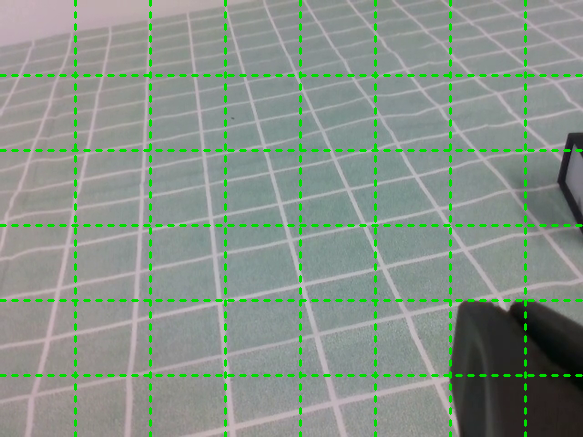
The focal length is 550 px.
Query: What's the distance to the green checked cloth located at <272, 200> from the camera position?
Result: 377 mm
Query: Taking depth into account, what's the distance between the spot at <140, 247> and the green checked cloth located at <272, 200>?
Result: 92 mm
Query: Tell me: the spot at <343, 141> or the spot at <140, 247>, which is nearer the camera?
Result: the spot at <140, 247>
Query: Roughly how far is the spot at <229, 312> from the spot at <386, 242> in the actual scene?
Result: 102 mm
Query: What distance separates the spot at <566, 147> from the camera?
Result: 331 mm
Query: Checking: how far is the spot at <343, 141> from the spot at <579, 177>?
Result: 168 mm
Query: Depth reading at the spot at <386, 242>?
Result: 329 mm
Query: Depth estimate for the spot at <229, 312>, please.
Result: 302 mm
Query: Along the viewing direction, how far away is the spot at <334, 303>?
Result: 297 mm
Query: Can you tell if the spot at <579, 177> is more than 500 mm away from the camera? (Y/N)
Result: N
